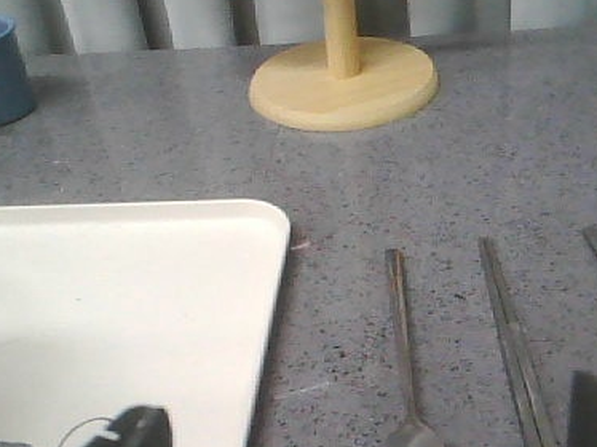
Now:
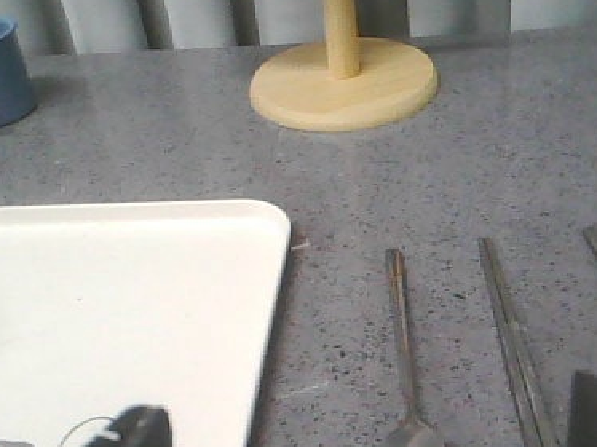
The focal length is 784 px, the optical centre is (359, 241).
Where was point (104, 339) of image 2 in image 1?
[103, 339]
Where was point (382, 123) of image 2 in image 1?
[382, 123]
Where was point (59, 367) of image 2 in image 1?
[58, 368]
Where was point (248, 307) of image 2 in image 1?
[247, 307]
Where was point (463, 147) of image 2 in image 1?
[463, 147]
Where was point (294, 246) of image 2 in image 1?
[294, 246]
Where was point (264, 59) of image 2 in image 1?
[264, 59]
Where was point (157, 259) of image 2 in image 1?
[156, 259]
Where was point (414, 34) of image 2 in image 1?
[414, 33]
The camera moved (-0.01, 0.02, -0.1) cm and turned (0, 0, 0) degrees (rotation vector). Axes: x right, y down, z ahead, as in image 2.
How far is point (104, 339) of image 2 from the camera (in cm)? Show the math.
In image 1: (103, 339)
Lens distortion: small
With the camera's turn undone = (103, 339) rotated by (0, 0, 0) degrees = (103, 339)
Parallax in x = 103 - 104 = -1 px, too small to triangulate
Depth by eye ≈ 40.3 cm
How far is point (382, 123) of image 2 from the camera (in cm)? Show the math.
In image 1: (382, 123)
Lens distortion: small
With the camera's turn undone = (382, 123) rotated by (0, 0, 0) degrees = (382, 123)
Parallax in x = 382 - 382 = 0 px, too small to triangulate
Depth by eye ≈ 57.2 cm
